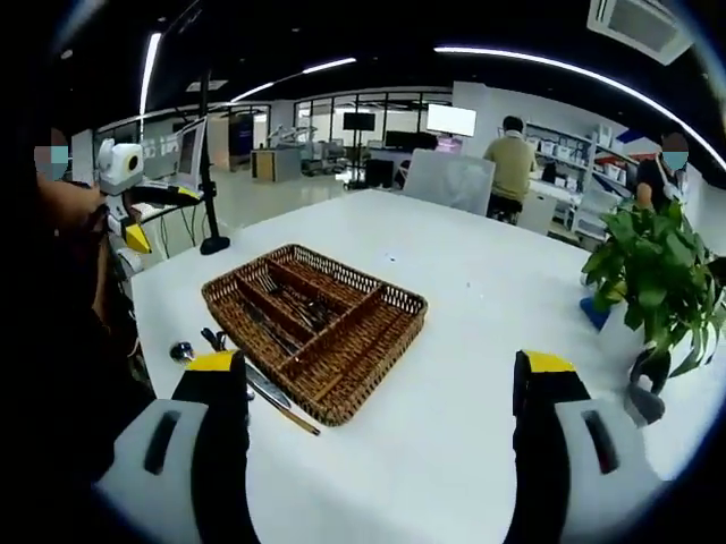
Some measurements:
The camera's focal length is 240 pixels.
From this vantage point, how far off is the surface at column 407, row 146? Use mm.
4463 millimetres.
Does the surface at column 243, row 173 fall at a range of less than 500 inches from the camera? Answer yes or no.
Yes.
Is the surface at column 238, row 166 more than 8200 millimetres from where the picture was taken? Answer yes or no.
No.
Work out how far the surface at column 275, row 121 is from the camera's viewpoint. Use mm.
5420 millimetres.
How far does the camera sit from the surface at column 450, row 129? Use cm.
271 centimetres.
